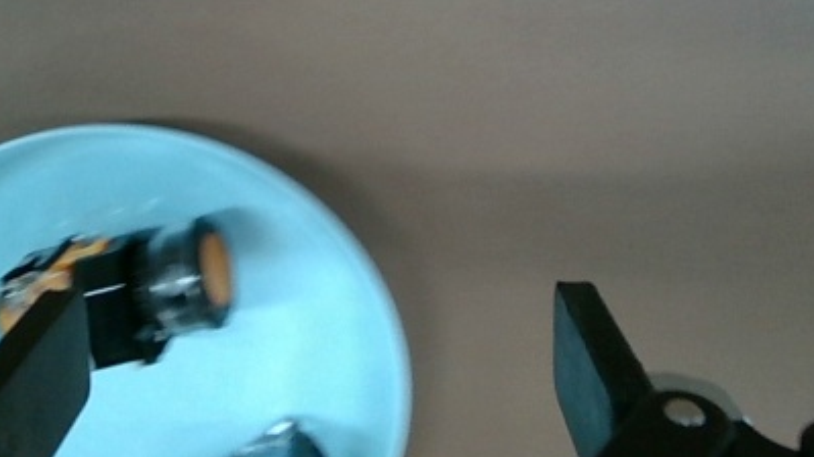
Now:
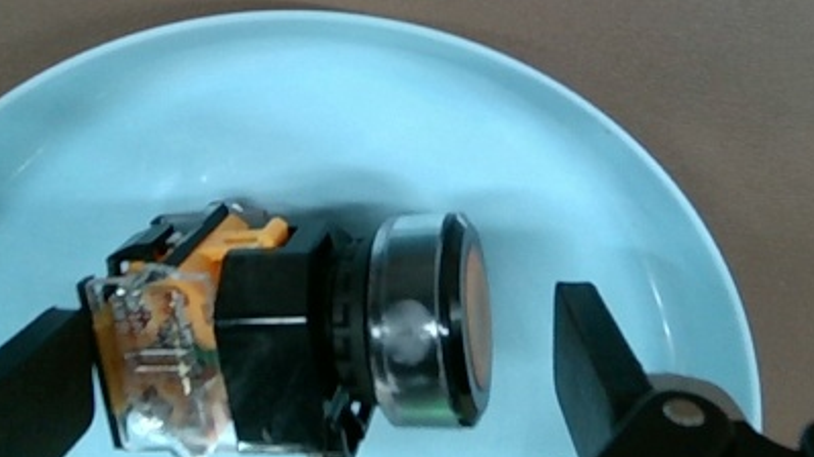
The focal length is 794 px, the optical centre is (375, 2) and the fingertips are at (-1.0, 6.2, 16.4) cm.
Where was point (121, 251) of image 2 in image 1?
[8, 274]
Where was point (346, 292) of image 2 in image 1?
[139, 268]
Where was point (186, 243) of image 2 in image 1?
[48, 261]
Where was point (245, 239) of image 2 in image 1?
[85, 251]
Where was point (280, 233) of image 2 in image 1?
[103, 245]
